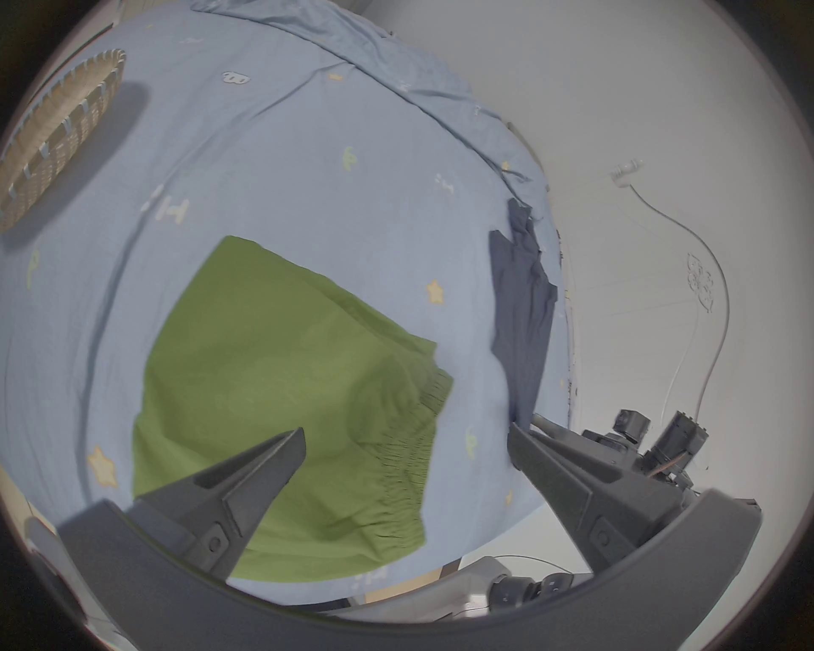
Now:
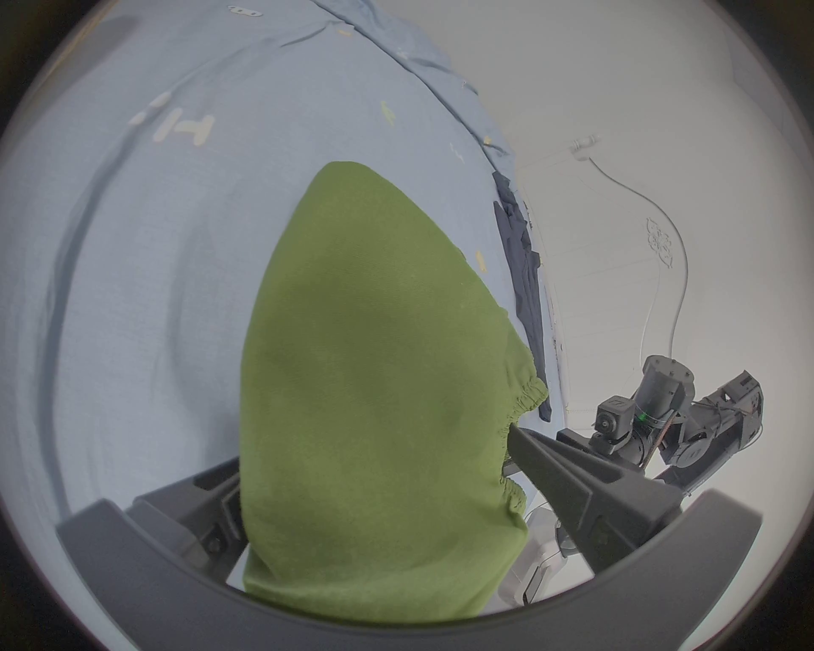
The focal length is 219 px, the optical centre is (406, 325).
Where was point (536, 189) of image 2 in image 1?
[573, 217]
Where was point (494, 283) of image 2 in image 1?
[453, 316]
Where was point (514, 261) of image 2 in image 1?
[504, 294]
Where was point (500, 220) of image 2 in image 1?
[495, 250]
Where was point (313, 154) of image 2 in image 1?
[252, 219]
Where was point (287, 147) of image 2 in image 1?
[234, 217]
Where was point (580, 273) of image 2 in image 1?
[608, 311]
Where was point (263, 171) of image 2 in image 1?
[214, 238]
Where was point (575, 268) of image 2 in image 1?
[605, 305]
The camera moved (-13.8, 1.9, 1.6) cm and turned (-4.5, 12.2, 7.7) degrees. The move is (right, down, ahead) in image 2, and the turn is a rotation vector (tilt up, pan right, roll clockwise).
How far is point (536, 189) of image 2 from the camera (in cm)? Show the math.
Match in image 1: (573, 217)
Lens distortion: too large to triangulate
Estimated depth: about 94.4 cm
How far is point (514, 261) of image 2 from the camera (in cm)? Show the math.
Match in image 1: (504, 294)
Lens distortion: too large to triangulate
Estimated depth: about 42.9 cm
